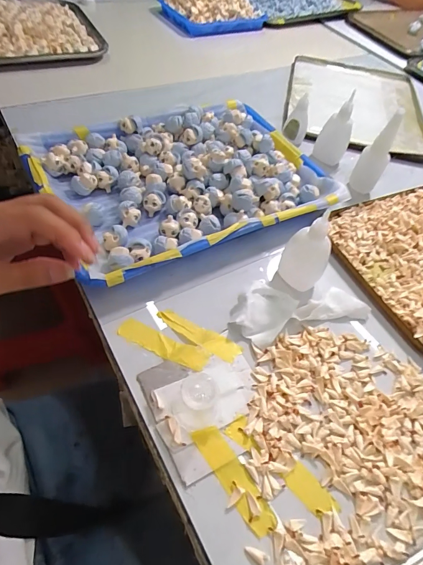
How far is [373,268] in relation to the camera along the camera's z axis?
0.392m

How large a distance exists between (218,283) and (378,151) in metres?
0.264

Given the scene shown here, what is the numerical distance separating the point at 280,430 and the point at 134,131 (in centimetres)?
40.1

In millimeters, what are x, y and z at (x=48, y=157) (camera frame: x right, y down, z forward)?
(-188, -145, 402)

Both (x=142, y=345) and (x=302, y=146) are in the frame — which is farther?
(x=302, y=146)

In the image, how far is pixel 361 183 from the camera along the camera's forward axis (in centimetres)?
46.8

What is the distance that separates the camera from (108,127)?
464 millimetres

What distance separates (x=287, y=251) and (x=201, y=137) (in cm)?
21.2

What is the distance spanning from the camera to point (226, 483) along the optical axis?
0.824 ft

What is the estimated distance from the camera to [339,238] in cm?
40.3

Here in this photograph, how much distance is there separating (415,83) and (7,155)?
0.901 metres

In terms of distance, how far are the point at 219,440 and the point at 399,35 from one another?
1.108 meters

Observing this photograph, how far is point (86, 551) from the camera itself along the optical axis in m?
0.347

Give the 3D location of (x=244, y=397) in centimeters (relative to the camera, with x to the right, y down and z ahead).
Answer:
(2.7, 9.5, 28.7)

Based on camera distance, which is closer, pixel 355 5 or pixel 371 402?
pixel 371 402

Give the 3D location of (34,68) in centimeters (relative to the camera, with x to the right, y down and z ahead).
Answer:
(-30.5, -36.8, 59.7)

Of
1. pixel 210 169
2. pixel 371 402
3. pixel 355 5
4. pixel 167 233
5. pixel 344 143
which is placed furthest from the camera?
pixel 355 5

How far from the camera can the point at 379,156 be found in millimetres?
433

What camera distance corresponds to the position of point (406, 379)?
310mm

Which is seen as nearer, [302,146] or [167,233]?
[167,233]

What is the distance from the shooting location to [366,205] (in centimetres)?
43.9

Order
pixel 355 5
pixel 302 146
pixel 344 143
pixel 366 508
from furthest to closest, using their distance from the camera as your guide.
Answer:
pixel 355 5 → pixel 302 146 → pixel 344 143 → pixel 366 508

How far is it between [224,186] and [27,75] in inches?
17.64
